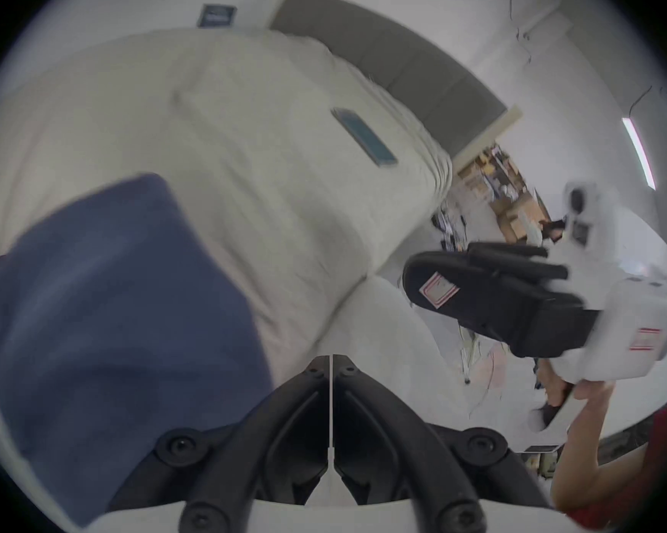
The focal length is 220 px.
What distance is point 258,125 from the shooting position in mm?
242

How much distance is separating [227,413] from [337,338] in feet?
0.43

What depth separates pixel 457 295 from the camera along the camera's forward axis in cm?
12.4

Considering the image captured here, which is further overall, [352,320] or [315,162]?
[315,162]

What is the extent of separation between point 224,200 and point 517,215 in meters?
4.18

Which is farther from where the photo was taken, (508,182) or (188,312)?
(508,182)

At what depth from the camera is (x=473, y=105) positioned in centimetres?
45.6

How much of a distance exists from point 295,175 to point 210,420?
25.3cm

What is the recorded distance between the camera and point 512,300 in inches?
3.85

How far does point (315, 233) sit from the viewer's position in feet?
0.72

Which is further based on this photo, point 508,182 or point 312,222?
point 508,182

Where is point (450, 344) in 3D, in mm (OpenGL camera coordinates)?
(728, -486, -1168)

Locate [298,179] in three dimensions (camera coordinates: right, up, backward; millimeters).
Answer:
(-41, 102, -239)

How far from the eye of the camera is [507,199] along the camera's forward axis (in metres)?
2.92

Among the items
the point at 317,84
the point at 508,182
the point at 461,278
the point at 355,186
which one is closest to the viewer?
the point at 461,278

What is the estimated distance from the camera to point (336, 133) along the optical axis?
0.34 metres

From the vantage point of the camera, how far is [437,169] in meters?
0.54

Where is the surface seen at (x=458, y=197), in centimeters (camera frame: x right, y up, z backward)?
(147.7, 81.3, -222.3)

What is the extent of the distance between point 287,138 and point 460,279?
27.3 cm

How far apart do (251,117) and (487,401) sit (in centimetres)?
203.7

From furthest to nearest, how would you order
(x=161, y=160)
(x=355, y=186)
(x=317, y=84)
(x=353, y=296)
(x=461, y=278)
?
(x=317, y=84)
(x=355, y=186)
(x=353, y=296)
(x=161, y=160)
(x=461, y=278)

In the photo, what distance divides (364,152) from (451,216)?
6.010ft

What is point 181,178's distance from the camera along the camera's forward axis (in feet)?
0.53
